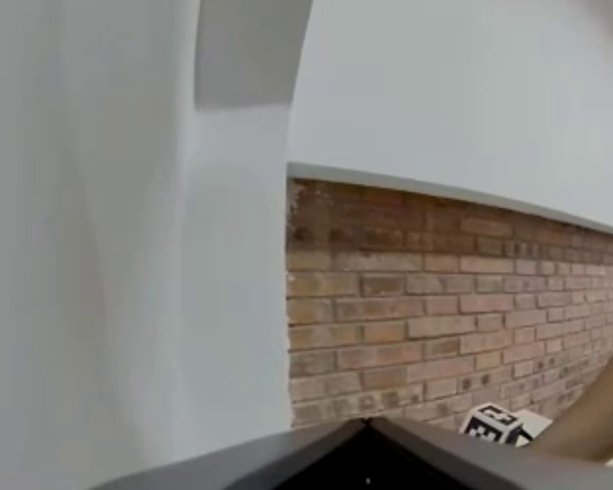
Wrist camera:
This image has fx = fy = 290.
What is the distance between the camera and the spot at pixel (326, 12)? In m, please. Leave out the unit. 0.553
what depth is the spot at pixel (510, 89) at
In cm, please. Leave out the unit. 66.4
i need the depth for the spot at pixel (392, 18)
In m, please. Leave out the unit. 0.591
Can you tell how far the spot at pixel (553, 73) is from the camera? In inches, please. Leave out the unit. 29.0
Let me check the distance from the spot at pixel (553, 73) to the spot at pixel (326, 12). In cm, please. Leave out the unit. 81.1
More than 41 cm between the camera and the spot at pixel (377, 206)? Yep
